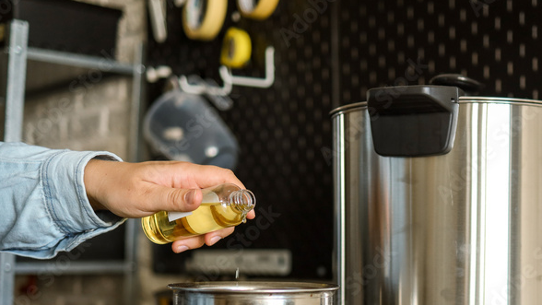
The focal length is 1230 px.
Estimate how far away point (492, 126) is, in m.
1.070
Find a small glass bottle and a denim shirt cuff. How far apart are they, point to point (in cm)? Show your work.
Small glass bottle: pixel (203, 217), depth ≈ 111.3 cm
Denim shirt cuff: pixel (78, 202), depth ≈ 108.4 cm
Offset in the image plane ≈ 10.5 cm
Depth offset = 111.3 − 108.4 = 2.9 cm
Distance = √(offset in the image plane² + depth offset²) = √(10.5² + 2.9²) = 10.9 cm
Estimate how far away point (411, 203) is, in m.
1.086
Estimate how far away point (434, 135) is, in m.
1.068
